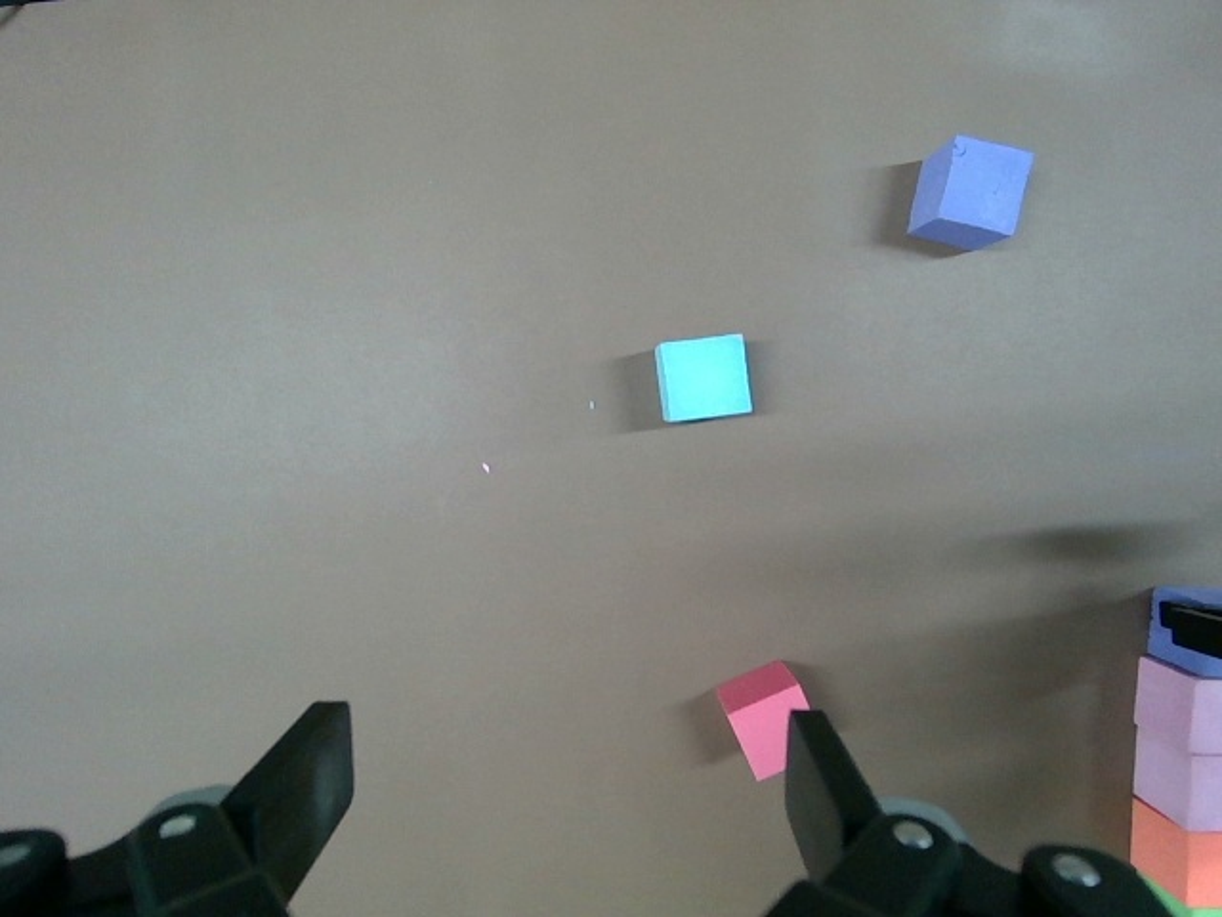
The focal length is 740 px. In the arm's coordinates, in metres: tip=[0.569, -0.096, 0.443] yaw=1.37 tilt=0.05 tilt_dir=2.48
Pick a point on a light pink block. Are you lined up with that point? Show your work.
Light pink block: at (757, 702)
Spot straight below the gripper: (592, 520)
Offset right in the image ≈ 0.125 m
Offset up in the image ≈ -0.137 m
Image right, in the arm's axes = (cos(yaw), sin(yaw)) = (cos(1.37), sin(1.37)) = (0.199, 0.980)
Image up, in the arm's axes = (-sin(yaw), cos(yaw)) = (-0.980, 0.199)
Move = offset right × image right + offset up × image up = 0.125 × (0.199, 0.980) + (-0.137) × (-0.980, 0.199) = (0.159, 0.095) m
New position = tip + move = (0.569, -0.096) + (0.159, 0.095) = (0.728, -0.001) m
Length of the move = √(0.159² + 0.095²) = 0.185 m
Lined up (within 0.02 m)? 0.185 ≥ 0.02, so no
